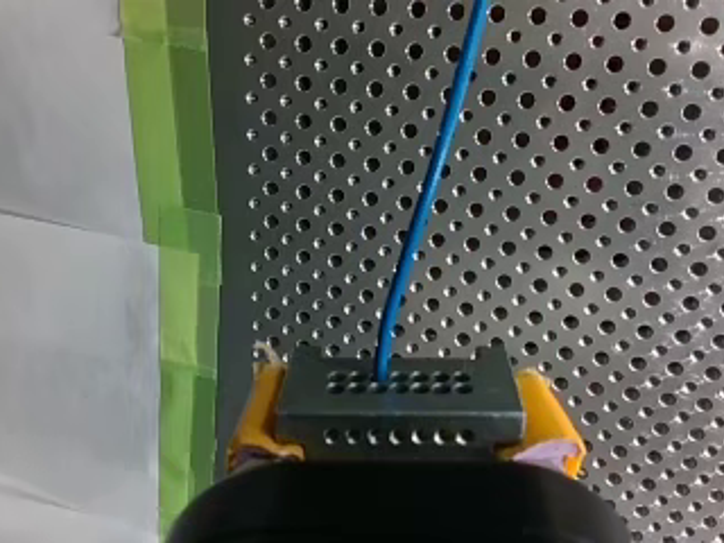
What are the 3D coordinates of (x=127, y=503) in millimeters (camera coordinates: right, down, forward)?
(-177, 176, 522)

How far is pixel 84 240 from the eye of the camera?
44.7cm

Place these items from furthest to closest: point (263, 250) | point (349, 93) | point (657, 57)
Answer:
1. point (263, 250)
2. point (349, 93)
3. point (657, 57)

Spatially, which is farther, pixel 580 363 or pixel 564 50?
pixel 580 363

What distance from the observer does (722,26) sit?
319 millimetres

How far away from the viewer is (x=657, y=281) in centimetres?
36.6

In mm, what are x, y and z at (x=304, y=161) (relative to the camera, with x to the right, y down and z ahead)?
(-33, -63, 392)

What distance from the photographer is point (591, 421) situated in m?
0.404

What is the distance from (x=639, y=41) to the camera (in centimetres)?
33.0

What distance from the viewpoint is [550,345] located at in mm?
393

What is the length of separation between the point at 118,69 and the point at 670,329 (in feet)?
1.131

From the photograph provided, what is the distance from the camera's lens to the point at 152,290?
44.7cm

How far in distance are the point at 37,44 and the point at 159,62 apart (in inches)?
3.02

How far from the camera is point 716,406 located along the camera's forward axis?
382 millimetres

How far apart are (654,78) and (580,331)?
141 mm

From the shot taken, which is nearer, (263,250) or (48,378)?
(263,250)

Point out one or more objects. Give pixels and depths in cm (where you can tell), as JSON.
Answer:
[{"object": "connector", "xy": [401, 401]}, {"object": "perforated tabletop", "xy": [641, 227], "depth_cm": 35.9}, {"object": "single thin blue cable", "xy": [428, 191]}]

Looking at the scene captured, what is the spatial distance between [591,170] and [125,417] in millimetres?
357
